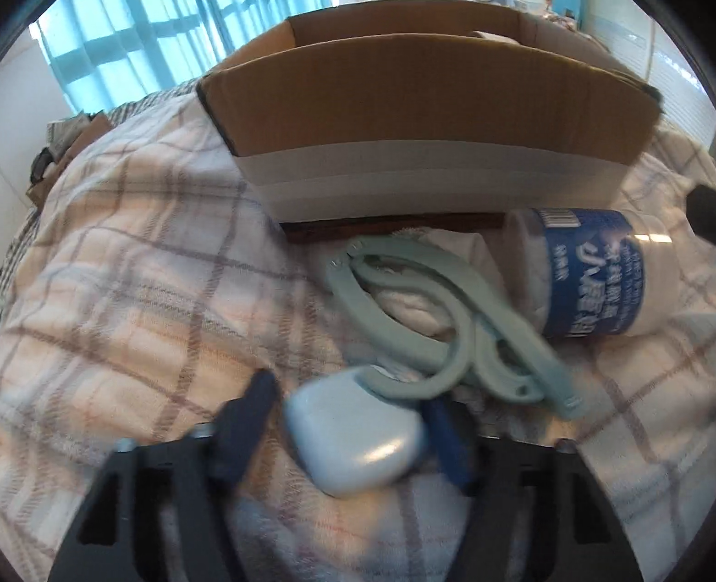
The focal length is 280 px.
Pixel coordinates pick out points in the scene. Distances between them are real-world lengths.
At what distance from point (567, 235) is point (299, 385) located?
117 mm

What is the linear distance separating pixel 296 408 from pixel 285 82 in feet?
0.38

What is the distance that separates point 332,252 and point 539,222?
0.328 ft

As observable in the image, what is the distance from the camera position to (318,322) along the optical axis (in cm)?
12.2

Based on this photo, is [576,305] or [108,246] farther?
[108,246]

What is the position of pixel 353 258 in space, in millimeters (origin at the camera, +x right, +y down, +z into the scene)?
(-2, -14, 124)

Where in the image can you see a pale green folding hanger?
(429, 321)

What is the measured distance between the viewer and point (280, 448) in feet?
0.27

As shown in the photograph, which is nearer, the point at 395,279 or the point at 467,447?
the point at 467,447

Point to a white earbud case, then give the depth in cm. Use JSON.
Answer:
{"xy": [355, 438], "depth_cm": 8.2}

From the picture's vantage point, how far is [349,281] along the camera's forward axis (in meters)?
0.12

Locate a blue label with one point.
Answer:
(589, 275)

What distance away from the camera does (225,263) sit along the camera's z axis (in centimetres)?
13.6

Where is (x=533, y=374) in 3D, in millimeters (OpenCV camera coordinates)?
(63, 28, 83)

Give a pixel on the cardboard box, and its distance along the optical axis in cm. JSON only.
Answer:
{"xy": [424, 113], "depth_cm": 8.6}

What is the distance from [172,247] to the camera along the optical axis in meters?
0.14

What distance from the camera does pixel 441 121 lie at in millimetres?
88

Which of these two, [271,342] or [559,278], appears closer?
[559,278]

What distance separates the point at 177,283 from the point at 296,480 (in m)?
0.10

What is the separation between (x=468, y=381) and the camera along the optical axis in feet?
0.31

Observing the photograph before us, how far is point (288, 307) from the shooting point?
12.4 centimetres
